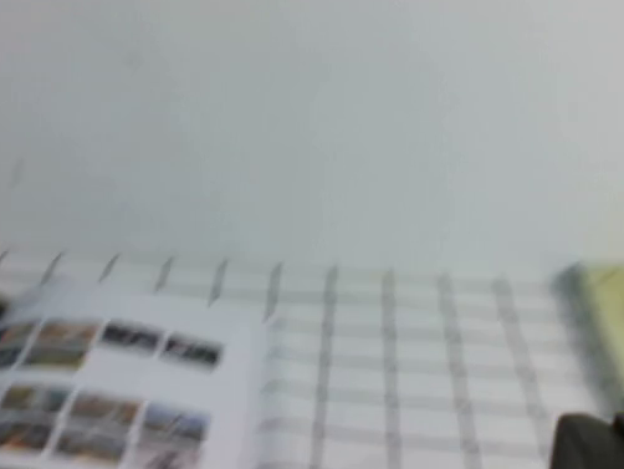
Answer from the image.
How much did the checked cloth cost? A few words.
Can't tell from the photo
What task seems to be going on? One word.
Unclear
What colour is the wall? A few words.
Pale greyish white
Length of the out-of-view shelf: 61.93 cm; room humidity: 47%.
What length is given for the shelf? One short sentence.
The shelf's length is given as 61.93 cm.
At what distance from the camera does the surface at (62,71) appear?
approximately 22.9 in
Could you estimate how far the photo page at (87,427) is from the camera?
approximately 17.8 in
